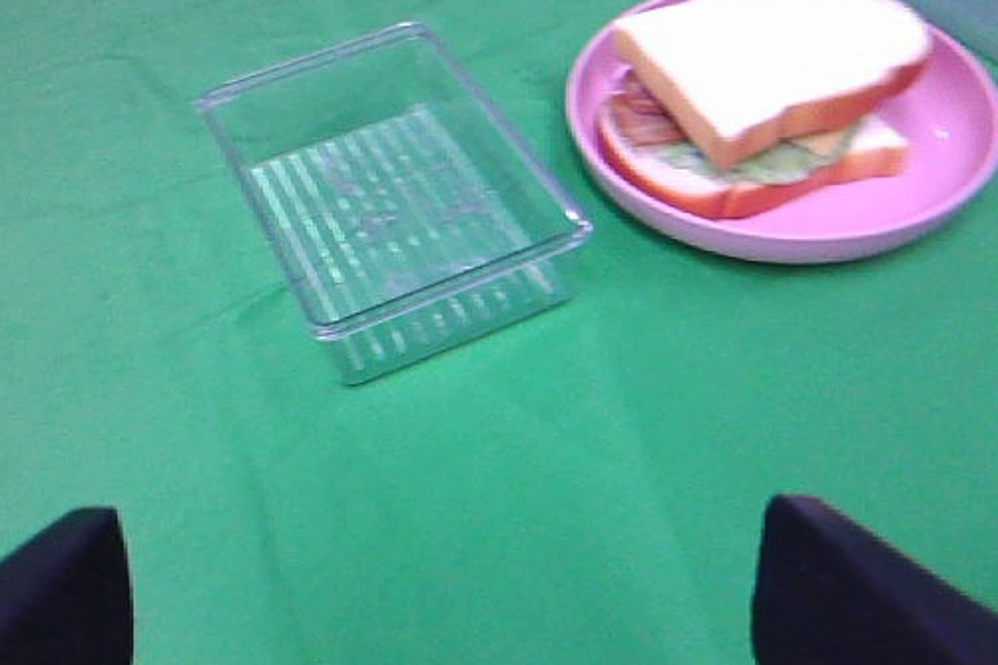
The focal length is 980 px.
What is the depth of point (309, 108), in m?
0.552
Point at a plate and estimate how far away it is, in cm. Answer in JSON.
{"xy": [953, 118], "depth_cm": 50.8}
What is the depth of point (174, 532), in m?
0.403
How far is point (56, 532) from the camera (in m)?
0.108
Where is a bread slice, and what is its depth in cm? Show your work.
Pixel: (757, 62)
Endpoints: (657, 96), (924, 24)
Apparent span = √((924 - 657)² + (96 - 24)²) = 277 px
True span ≈ 13.5 cm
Depth = focal length · true span / apparent span = 980 · 13.5 / 277 = 47.8 cm
